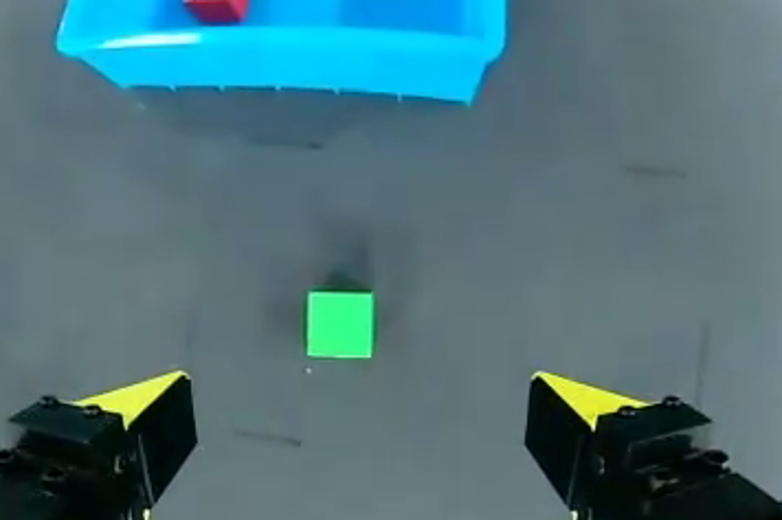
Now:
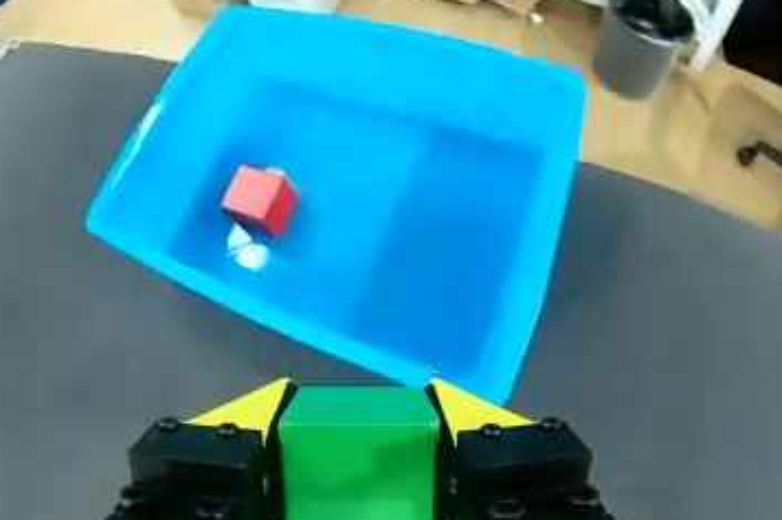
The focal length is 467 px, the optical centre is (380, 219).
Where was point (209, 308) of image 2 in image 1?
[189, 104]
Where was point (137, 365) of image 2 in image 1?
[129, 188]
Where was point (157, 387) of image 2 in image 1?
[154, 200]
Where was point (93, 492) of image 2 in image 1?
[115, 349]
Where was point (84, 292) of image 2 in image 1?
[58, 150]
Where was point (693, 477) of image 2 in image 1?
[684, 156]
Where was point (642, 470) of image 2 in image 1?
[636, 151]
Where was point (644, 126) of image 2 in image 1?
out of view
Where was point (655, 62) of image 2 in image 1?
out of view
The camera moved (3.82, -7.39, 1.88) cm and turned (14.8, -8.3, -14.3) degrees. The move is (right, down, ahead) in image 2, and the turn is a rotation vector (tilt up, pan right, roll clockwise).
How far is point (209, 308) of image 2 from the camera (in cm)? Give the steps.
In image 1: (189, 104)
Lens distortion: too large to triangulate
Estimated depth ≈ 26.0 cm
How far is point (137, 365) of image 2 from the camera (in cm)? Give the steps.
In image 1: (129, 188)
Lens distortion: too large to triangulate
Estimated depth ≈ 24.9 cm
